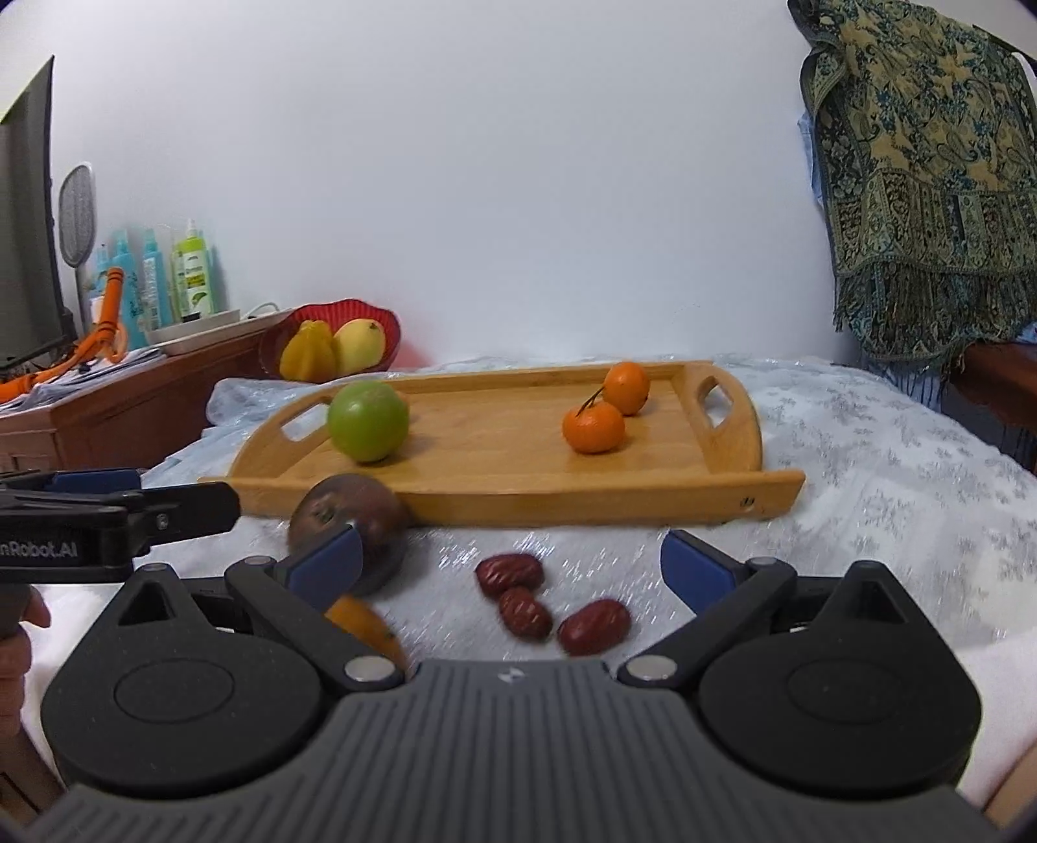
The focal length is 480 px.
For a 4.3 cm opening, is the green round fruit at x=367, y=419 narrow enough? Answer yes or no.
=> no
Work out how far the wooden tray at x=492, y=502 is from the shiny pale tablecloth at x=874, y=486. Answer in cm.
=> Just about 23.6 cm.
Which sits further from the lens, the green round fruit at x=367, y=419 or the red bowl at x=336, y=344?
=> The red bowl, by depth.
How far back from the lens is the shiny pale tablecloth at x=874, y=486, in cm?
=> The shiny pale tablecloth at x=874, y=486 sits about 23.8 cm away.
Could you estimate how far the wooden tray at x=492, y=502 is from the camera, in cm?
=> It's 24.6 cm away.
